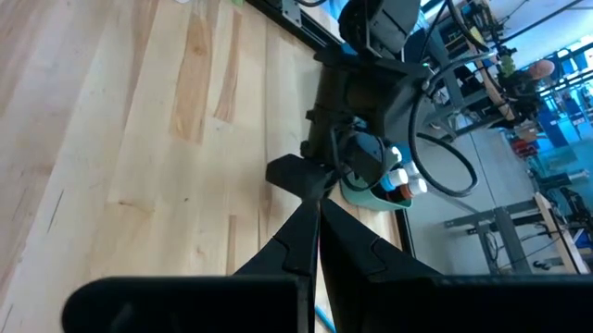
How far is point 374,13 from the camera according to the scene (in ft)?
1.01

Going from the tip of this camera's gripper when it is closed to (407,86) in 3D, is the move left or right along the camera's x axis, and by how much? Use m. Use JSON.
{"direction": "right", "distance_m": 0.092}

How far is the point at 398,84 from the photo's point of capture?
27.6cm

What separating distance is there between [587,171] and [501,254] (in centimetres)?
214.6

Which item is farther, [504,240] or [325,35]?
[504,240]

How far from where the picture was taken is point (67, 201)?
259 mm

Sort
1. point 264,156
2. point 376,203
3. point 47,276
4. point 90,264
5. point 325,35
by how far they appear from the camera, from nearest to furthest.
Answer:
1. point 47,276
2. point 90,264
3. point 264,156
4. point 376,203
5. point 325,35

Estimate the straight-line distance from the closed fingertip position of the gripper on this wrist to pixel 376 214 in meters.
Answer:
0.52

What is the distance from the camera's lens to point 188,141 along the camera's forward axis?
364mm

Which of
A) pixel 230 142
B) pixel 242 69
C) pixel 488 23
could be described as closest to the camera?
pixel 230 142

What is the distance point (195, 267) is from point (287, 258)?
28.4cm

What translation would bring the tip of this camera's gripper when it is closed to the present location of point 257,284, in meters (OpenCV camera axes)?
(-0.015, -0.005, -0.074)

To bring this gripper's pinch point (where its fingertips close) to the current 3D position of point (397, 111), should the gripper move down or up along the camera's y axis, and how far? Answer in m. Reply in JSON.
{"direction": "up", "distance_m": 0.070}

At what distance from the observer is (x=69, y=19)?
317 millimetres

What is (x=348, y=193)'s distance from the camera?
0.53m

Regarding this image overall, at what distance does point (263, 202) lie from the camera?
16.20 inches

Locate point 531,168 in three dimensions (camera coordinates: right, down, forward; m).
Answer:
(3.467, 0.045, 4.384)

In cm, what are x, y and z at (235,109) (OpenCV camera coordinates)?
(-8.6, -8.2, 43.8)

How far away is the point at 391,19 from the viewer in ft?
1.05

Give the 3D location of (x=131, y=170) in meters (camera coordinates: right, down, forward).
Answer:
(-0.167, 0.005, 0.305)

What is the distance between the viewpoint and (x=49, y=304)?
0.746 feet

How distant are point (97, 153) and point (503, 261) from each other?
3.49 meters

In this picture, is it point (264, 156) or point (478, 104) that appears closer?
point (264, 156)

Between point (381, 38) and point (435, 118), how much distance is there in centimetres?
343.9

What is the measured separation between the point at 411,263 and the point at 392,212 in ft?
2.02

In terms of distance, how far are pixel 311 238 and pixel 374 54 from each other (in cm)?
27.7
